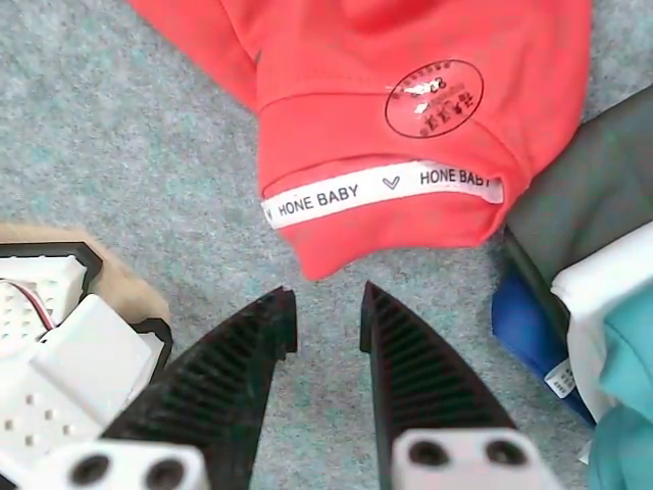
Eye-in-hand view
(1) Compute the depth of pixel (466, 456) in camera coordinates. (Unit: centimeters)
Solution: I'd say 7.4 cm.
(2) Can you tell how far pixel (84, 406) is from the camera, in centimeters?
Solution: Its depth is about 16.7 cm.
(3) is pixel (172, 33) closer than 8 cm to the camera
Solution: no
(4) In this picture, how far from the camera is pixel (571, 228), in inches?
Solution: It's about 6.4 in away.
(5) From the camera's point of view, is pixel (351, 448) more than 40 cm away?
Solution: no
